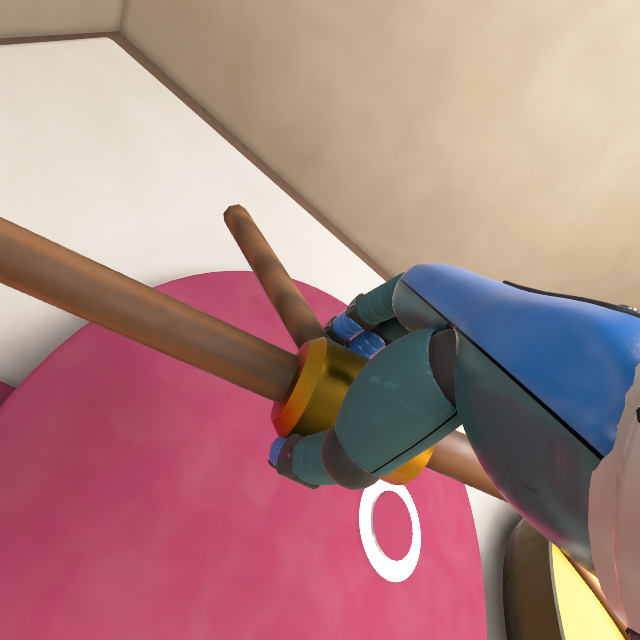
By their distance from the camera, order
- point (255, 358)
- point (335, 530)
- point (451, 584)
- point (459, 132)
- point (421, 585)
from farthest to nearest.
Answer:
point (459, 132) > point (451, 584) > point (421, 585) > point (335, 530) > point (255, 358)

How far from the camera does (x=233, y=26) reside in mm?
1542

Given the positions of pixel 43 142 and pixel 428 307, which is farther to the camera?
pixel 43 142

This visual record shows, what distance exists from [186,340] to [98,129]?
47.5 centimetres

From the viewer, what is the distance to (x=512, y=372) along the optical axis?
60 mm

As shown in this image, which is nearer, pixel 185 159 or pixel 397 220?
pixel 185 159

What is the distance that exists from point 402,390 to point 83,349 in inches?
11.30

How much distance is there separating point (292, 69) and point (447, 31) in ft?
2.431

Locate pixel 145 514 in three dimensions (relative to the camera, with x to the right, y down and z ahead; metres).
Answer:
(-0.135, 0.150, 0.240)

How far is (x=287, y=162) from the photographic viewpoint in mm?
1934

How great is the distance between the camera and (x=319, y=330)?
184 millimetres

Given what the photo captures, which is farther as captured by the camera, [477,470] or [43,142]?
[43,142]

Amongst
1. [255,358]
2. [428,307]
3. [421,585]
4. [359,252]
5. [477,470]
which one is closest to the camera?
[428,307]

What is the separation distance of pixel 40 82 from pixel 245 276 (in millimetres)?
373

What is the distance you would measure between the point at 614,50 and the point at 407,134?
33.63 inches

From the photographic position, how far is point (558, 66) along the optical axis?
136.7cm

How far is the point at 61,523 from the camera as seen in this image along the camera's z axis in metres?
0.211

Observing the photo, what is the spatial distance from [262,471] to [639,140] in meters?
2.188

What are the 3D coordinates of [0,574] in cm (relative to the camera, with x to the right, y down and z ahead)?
(-19.1, 15.2, 18.6)

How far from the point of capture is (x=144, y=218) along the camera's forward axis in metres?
0.415

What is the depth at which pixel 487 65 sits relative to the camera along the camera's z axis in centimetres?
141.9

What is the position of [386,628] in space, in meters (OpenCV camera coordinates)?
(0.068, 0.317, 0.320)

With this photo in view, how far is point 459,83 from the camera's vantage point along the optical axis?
1485 mm
